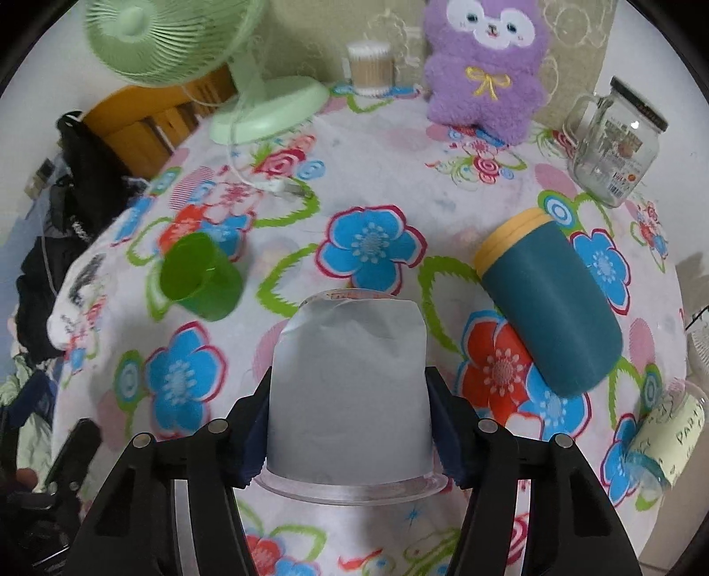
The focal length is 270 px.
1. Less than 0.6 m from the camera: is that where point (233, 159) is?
Yep.
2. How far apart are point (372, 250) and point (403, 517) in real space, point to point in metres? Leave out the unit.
0.179
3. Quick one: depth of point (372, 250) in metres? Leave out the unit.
0.191
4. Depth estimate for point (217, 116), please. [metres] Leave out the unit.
0.279
